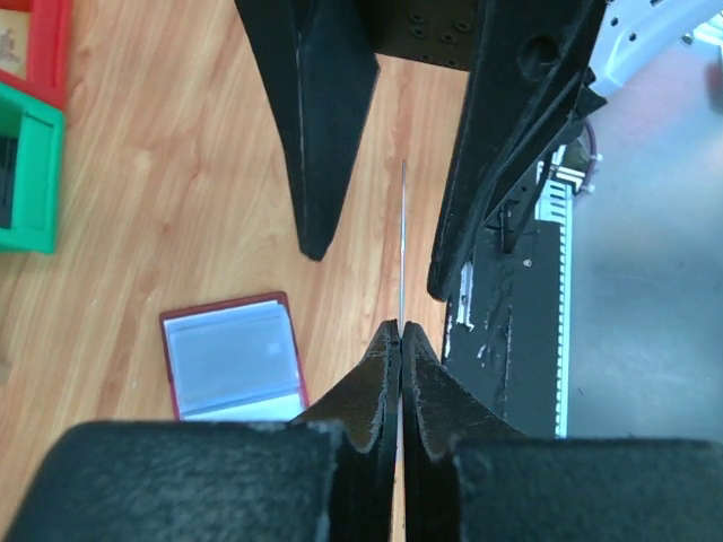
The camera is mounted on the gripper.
camera-to-spot at <339, 272> distance: 0.454 m
the spot at <323, 167> depth estimate: 0.153 m
distance from camera to the spot at <320, 280>: 0.449 m
nearer of the spot at <412, 183> and the spot at <330, 234>: the spot at <330, 234>
distance the spot at <339, 272> to the spot at <330, 234>: 0.284 m
farther from lens, the spot at <421, 302> or the spot at <554, 469>: the spot at <421, 302>
